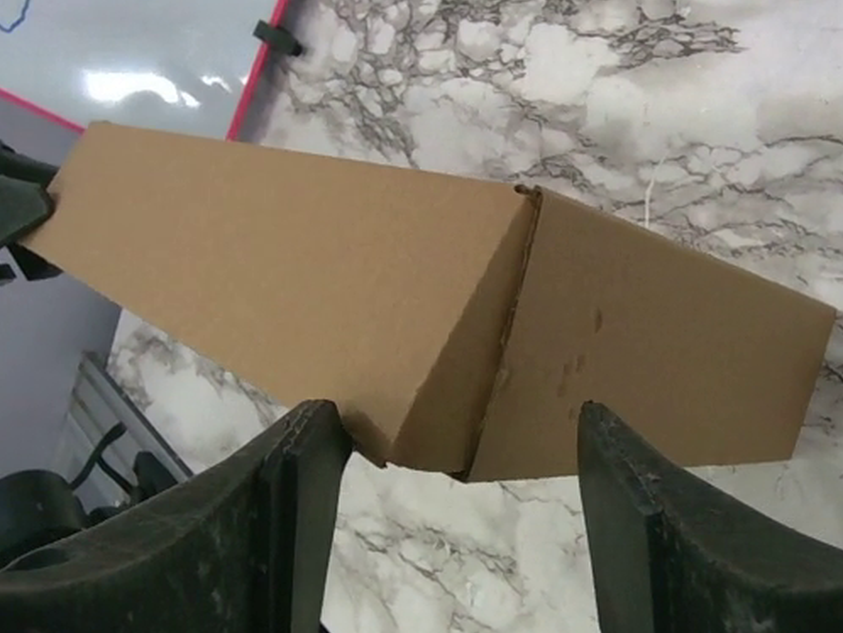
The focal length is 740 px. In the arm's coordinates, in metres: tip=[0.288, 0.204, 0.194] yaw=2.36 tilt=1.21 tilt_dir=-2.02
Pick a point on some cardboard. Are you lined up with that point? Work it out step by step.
Cardboard: pixel (442, 300)
Spot straight below the gripper: (459, 415)
Error right in the picture ≈ 0.004 m
Error up in the picture ≈ 0.021 m
Picture right, in the arm's axes = (cos(yaw), sin(yaw)) = (cos(2.36), sin(2.36)) = (-0.710, 0.704)
Picture up, in the arm's axes = (-sin(yaw), cos(yaw)) = (-0.704, -0.710)
Move = error right * picture right + error up * picture up = 0.004 * (-0.710, 0.704) + 0.021 * (-0.704, -0.710) = (-0.018, -0.012) m
New position = tip + move = (0.288, 0.204) + (-0.018, -0.012) = (0.270, 0.192) m
Distance to move = sqrt((-0.018)^2 + (-0.012)^2) = 0.022 m
Lined up (within 0.02 m)? 0.022 >= 0.02, so no
